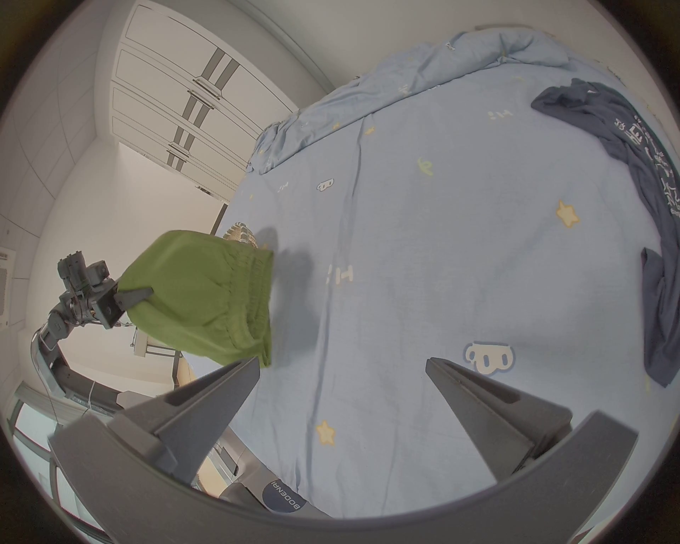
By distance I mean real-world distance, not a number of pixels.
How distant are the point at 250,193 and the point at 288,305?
70.3cm

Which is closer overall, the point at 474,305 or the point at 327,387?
the point at 474,305

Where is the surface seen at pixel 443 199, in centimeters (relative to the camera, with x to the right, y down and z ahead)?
(14.9, -10.3, 23.0)

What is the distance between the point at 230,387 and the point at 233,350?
0.21m

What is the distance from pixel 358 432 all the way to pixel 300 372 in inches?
5.08

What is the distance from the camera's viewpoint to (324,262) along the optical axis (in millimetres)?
322

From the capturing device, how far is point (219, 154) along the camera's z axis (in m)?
1.27

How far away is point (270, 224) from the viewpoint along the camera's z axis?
513 mm

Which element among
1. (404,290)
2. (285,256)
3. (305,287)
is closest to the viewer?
(404,290)

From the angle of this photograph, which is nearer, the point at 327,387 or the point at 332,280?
the point at 327,387

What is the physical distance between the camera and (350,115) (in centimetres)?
47.5

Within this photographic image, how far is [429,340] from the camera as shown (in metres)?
0.19

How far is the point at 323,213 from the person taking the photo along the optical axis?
0.38 meters

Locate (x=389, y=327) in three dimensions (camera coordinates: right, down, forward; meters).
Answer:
(0.063, 0.069, 0.219)

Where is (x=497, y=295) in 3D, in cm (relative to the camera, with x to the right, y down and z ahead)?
(16.9, 2.5, 15.8)

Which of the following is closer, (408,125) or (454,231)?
(454,231)

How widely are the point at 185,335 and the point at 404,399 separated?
0.29m

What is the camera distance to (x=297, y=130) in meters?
0.63

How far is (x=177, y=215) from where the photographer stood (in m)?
2.15

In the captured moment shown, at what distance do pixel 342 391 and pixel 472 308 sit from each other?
0.19 meters

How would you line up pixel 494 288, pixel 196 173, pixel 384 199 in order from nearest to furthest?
pixel 494 288 → pixel 384 199 → pixel 196 173

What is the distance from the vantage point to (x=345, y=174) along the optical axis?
38.4 cm

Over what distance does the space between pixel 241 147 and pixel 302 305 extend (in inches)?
62.55
